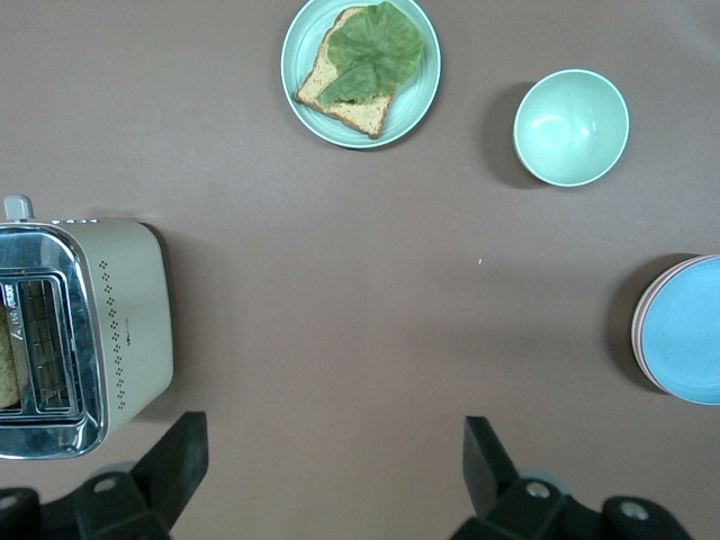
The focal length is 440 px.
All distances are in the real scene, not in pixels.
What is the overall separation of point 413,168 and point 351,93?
0.399 feet

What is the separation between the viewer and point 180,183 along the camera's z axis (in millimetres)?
586

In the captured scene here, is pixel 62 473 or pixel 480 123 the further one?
pixel 62 473

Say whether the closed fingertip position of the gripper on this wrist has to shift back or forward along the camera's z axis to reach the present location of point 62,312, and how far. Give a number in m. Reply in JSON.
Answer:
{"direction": "forward", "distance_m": 0.274}

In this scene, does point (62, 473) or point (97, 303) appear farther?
point (62, 473)

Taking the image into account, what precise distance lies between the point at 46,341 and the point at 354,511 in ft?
1.532

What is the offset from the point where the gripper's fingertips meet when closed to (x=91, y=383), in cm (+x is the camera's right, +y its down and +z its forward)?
(-27.2, 5.0, 28.5)

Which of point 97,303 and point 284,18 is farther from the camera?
point 284,18

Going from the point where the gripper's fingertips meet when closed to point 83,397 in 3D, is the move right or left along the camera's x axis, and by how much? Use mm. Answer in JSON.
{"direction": "left", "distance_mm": 282}

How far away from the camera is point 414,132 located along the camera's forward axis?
0.567m

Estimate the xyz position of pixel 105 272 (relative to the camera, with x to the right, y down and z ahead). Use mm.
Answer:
(-276, -2, 463)

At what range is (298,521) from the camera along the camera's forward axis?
2.131 ft

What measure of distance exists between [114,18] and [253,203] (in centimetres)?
29.4

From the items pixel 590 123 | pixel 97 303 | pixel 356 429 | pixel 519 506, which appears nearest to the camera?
pixel 519 506

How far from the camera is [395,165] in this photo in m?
0.573

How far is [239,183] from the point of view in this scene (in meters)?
0.583

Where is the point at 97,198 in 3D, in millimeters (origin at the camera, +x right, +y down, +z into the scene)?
(-365, -105, 593)

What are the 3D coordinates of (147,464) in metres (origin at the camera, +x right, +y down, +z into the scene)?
(-0.059, 0.051, 0.118)

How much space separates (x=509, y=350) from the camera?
0.602 meters

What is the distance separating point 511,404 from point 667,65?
48.4 cm

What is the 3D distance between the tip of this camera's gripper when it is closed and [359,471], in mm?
522

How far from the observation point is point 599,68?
1.798ft

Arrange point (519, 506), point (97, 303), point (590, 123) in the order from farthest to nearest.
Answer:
point (590, 123) > point (97, 303) > point (519, 506)

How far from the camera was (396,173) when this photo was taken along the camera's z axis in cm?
57.5

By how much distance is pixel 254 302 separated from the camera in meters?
0.605

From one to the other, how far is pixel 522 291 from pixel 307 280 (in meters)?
0.293

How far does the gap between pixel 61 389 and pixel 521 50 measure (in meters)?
0.672
